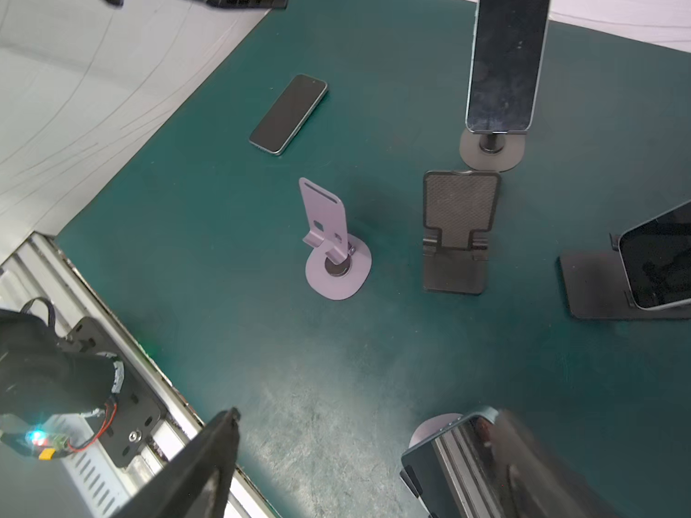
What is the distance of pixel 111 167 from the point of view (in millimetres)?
582

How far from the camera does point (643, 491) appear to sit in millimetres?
253

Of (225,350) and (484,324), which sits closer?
(484,324)

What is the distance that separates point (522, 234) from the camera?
35.5cm

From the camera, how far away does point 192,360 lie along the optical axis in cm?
40.6

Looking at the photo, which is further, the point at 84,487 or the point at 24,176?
the point at 24,176

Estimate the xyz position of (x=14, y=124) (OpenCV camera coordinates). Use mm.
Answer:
(-480, -183, 479)

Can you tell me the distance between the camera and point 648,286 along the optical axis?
0.26m

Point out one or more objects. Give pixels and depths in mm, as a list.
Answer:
- phone (442, 467): 209 mm

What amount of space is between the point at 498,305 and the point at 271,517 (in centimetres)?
31.1

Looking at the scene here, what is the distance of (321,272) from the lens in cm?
40.2

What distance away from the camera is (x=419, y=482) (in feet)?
0.83

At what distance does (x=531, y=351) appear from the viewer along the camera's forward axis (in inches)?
12.26

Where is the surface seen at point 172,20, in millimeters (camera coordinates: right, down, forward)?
(-307, -399, 562)

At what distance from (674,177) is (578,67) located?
0.19m

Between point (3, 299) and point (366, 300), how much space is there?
0.58 metres

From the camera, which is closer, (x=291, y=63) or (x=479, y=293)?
(x=479, y=293)

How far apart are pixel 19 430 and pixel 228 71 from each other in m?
0.58
